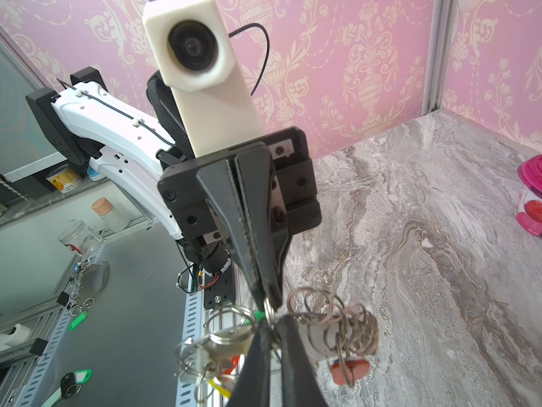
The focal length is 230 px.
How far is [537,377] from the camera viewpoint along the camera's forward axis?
0.285 m

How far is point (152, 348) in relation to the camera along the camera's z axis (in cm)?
47.8

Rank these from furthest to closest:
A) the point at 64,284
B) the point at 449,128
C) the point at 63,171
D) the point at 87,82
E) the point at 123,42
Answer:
the point at 63,171 > the point at 64,284 > the point at 449,128 > the point at 123,42 > the point at 87,82

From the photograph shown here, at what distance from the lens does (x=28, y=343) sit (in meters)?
0.561

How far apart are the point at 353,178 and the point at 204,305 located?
47.2 centimetres

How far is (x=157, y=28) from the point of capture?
3.81 inches

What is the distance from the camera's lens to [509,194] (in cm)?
45.1

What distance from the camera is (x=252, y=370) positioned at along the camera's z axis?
0.066 m

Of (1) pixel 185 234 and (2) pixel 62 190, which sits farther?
(2) pixel 62 190

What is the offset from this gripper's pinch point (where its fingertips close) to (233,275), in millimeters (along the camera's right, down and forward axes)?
(-86, 105, 433)

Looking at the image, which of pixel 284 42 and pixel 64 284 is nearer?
pixel 284 42

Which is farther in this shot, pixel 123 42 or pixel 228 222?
pixel 123 42

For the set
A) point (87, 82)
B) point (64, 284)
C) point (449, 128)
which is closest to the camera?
point (87, 82)

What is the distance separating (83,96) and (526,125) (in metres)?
0.883

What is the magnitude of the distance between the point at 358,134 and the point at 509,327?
604 mm

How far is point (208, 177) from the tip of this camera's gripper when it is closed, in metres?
0.080

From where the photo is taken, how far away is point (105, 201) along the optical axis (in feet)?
2.517

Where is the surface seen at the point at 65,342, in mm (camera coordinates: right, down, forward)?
(-487, 308, 558)

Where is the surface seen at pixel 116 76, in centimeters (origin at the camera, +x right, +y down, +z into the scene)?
(-38.7, -29.9, 57.3)

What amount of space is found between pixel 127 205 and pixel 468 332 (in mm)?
933

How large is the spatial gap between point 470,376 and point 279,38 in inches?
28.21

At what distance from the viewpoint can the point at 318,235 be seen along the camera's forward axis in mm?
532

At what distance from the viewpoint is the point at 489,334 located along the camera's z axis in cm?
32.5

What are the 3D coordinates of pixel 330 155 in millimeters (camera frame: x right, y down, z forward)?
(192, -143, 721)

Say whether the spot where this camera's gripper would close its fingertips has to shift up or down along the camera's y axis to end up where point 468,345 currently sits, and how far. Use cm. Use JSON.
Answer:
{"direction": "down", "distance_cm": 14.1}

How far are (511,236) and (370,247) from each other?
234mm

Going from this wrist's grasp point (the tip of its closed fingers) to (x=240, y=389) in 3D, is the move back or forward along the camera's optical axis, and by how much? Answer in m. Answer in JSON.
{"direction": "back", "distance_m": 0.034}
